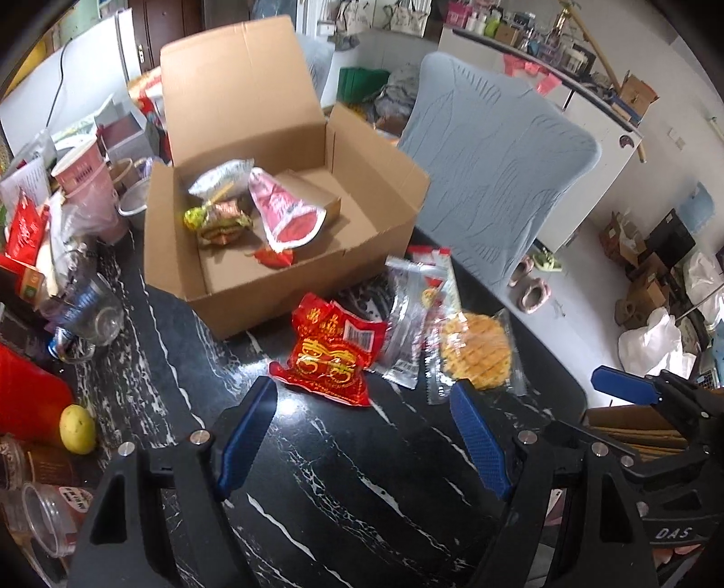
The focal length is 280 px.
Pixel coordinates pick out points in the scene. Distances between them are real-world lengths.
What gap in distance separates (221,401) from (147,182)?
1.233ft

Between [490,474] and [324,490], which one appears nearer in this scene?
[490,474]

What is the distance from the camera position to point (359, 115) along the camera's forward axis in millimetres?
1755

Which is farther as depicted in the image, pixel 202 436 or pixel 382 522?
pixel 382 522

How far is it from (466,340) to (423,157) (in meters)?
0.496

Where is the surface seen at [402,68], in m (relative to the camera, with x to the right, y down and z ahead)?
(0.292, -1.678, 1.417)

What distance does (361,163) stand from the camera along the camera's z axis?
0.321 meters

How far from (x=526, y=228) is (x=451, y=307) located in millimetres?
376

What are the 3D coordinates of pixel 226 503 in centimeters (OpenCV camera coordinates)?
(-12.7, 18.7, 19.2)

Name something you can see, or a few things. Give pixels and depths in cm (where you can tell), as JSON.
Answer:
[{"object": "desk", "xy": [343, 493], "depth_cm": 21.3}, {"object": "open cardboard box", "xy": [290, 271], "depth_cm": 22.2}, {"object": "yellow lemon", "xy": [78, 429]}, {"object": "red foil packet", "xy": [333, 355], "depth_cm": 24.4}, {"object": "round golden waffle", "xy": [478, 355], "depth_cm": 26.1}]

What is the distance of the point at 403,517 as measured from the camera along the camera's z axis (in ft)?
0.672

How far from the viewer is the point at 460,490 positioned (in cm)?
21.9

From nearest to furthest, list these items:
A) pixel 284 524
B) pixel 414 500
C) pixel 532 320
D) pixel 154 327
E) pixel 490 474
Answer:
pixel 490 474, pixel 284 524, pixel 414 500, pixel 154 327, pixel 532 320

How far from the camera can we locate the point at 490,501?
0.700ft

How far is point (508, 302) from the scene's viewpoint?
4.002 feet

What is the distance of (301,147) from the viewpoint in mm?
367

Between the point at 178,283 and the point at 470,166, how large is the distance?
59.3 centimetres

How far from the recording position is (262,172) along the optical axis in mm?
335
